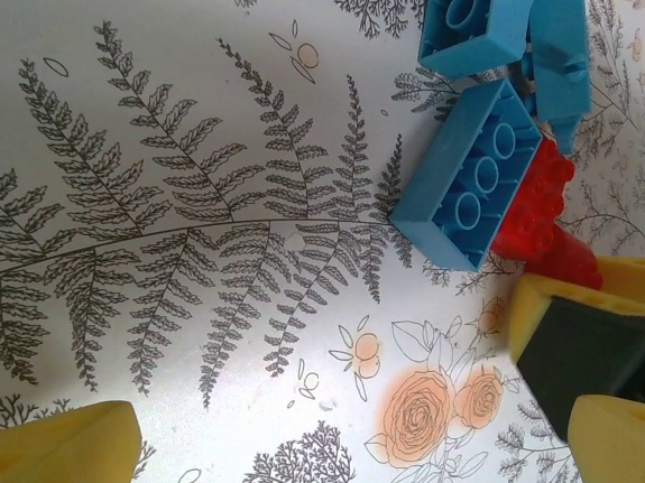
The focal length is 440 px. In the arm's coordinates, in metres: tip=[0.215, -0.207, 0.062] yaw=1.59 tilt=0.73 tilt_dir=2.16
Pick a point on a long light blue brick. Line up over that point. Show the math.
Long light blue brick: at (471, 179)
Going straight down, the gripper lands at: (255, 360)
Offset right in the image ≈ 0.072 m
Offset up in the image ≈ 0.056 m
Image right, in the arm's axes = (cos(yaw), sin(yaw)) = (cos(1.59), sin(1.59)) = (-0.019, 1.000)
Image up, in the arm's axes = (-sin(yaw), cos(yaw)) = (-1.000, -0.019)
Move = offset right * image right + offset up * image up = 0.072 * (-0.019, 1.000) + 0.056 * (-1.000, -0.019) = (-0.057, 0.071) m
Goal = tip + move = (0.215, -0.207) + (-0.057, 0.071) = (0.158, -0.136) m
Length of the move = sqrt((-0.057)^2 + 0.071^2) = 0.091 m
Lined up before the move (within 0.02 m)? 0.091 >= 0.02, so no
